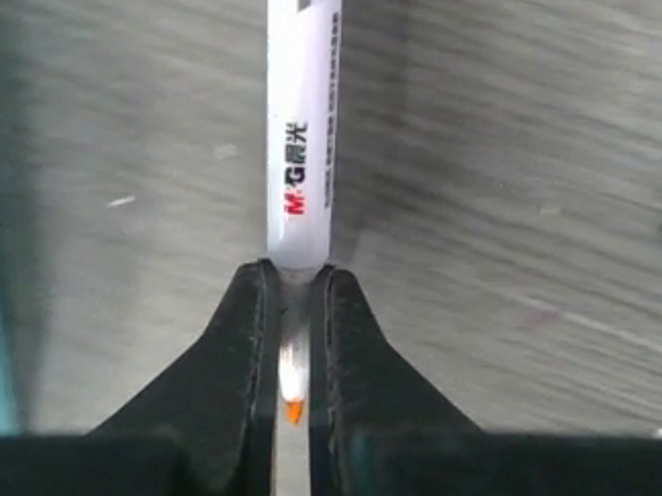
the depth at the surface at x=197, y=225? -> Approx. 6.4 in.
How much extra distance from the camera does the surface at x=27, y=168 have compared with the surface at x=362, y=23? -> Approx. 0.9 in.
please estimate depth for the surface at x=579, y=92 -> Approx. 5.5 in.
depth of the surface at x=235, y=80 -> Approx. 5.7 in.
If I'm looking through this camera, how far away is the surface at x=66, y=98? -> Approx. 6.0 in.
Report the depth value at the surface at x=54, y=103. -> Approx. 6.0 in.
